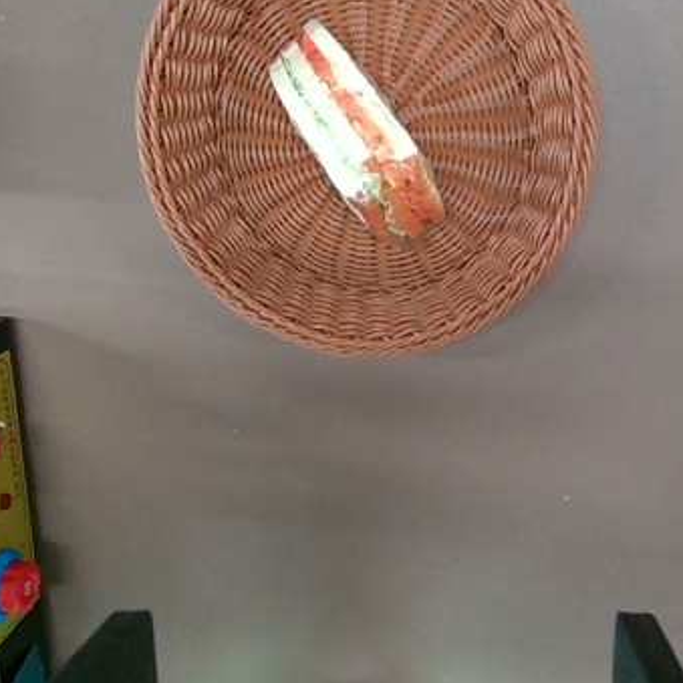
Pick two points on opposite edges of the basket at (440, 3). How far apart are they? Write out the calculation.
Actual span ≈ 29.1 cm
Edge pixels: (138, 117), (597, 117)
Span in the image = 597 − 138 = 459 px
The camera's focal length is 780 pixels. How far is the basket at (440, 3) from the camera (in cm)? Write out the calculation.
Distance = focal length × actual span / span in the image = 780 × 29.1 / 459 = 49.5 cm
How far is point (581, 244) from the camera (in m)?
0.568
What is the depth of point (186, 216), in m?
0.524
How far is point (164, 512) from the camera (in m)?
0.665
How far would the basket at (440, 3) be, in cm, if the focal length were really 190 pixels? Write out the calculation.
Distance = focal length × actual span / span in the image = 190 × 29.1 / 459 = 12.0 cm
